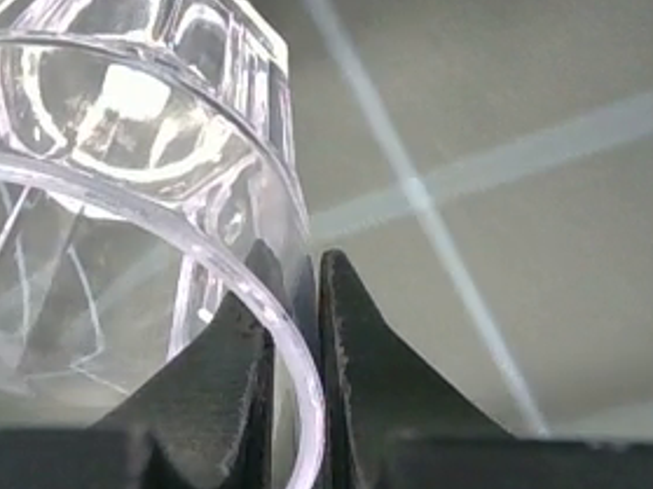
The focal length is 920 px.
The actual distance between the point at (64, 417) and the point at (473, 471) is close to 138 millimetres.
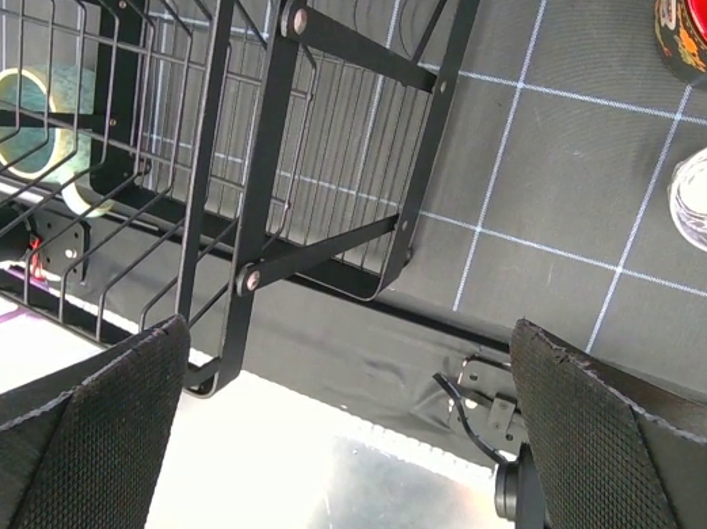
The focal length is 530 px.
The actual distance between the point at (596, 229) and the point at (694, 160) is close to 80 millimetres.
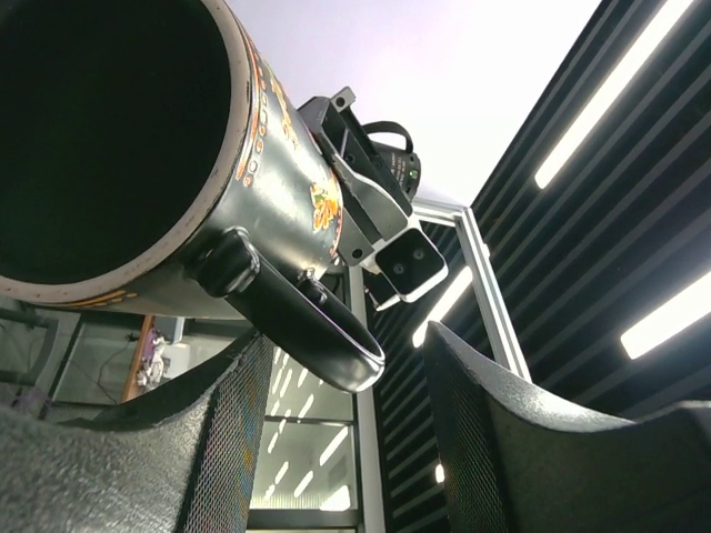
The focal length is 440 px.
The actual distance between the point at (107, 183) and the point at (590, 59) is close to 2964 millimetres.
